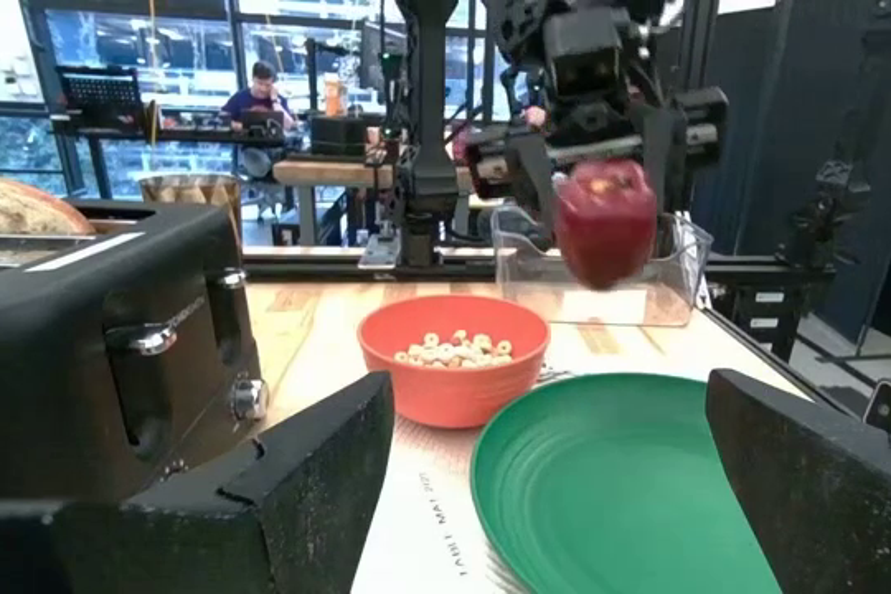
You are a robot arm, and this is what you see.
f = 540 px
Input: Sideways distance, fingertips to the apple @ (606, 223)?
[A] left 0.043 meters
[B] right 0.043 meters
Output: B
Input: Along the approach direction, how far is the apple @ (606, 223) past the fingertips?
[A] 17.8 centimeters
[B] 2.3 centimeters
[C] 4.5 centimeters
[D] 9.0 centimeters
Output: A
